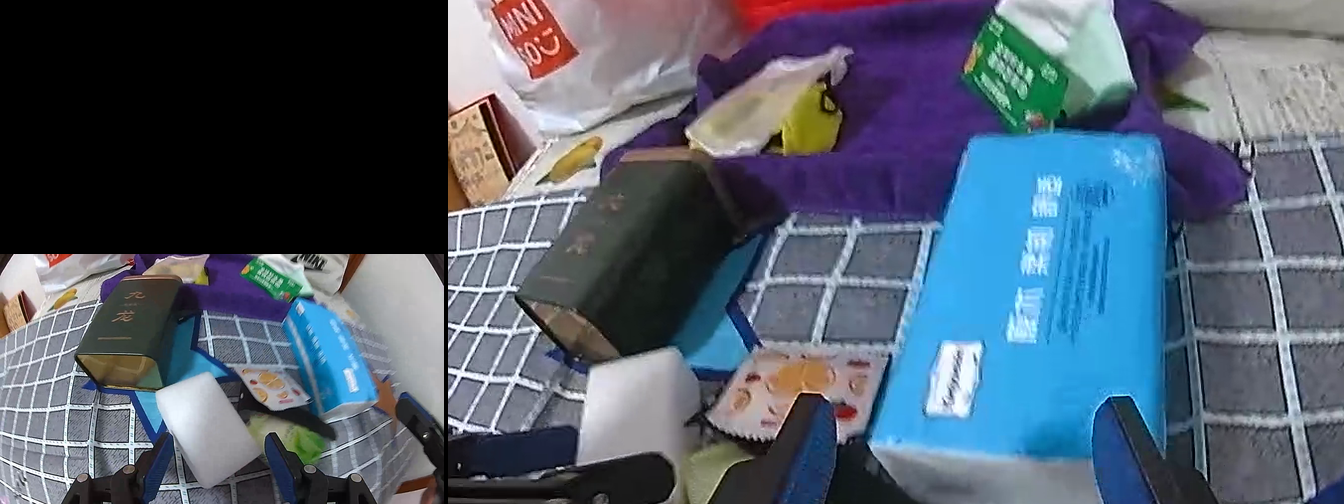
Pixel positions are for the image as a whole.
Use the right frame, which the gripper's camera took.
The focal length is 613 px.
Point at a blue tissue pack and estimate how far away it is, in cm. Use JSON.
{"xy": [1031, 301], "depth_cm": 20.1}
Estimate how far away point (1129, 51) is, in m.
0.343
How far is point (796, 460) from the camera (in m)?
0.094
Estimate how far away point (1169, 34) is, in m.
0.385
